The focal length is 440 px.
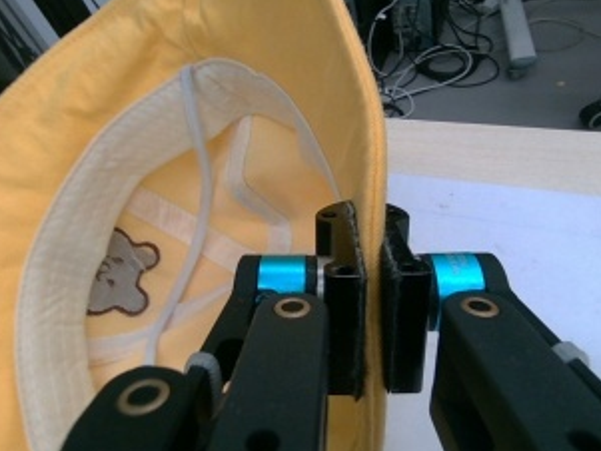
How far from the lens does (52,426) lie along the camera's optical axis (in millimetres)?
172

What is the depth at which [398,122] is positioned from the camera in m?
0.302

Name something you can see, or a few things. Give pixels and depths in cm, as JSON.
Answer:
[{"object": "small brown bear label", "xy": [118, 274], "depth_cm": 21.0}, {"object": "hat brim", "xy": [370, 134], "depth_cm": 10.0}]

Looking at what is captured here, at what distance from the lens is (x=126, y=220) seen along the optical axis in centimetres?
21.2

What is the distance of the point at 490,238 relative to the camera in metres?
0.200

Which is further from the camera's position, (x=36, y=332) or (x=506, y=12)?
(x=506, y=12)

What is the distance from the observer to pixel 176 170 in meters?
0.209

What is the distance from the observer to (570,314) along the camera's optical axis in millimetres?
168

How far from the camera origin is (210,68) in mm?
186

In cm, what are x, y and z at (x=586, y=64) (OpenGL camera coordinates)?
(87.7, 49.4, -129.5)

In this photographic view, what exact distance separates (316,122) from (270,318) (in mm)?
112

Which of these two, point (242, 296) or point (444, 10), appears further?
point (444, 10)

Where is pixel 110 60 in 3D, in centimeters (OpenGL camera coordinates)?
(-7.8, 6.8, -18.1)

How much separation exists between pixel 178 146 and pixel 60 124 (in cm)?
4.8

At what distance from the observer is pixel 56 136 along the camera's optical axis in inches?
7.21

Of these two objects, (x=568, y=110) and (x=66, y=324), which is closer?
(x=66, y=324)

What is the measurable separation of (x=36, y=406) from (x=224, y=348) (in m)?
0.144

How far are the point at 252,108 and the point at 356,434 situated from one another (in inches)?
5.60
